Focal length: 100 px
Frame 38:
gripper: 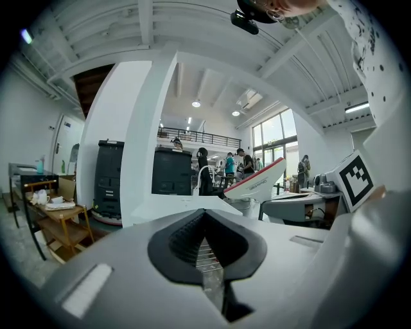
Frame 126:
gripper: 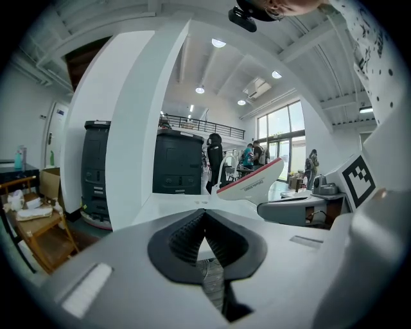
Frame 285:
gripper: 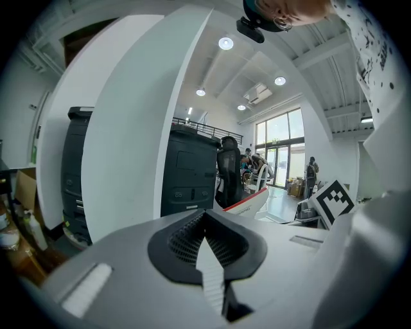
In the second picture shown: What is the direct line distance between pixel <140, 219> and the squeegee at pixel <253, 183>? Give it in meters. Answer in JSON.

{"estimate_m": 0.45}

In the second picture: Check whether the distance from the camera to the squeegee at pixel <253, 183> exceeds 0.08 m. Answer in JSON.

{"estimate": true}

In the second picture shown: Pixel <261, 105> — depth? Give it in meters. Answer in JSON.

{"estimate_m": 4.74}

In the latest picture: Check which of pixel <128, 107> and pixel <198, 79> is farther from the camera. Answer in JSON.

{"estimate": "pixel <198, 79>"}

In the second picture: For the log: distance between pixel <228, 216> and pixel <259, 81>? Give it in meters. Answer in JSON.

{"estimate_m": 6.10}

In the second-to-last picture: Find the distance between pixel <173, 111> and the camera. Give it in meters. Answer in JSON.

{"estimate_m": 5.43}

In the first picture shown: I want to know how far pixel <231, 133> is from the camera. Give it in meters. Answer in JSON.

{"estimate_m": 6.74}

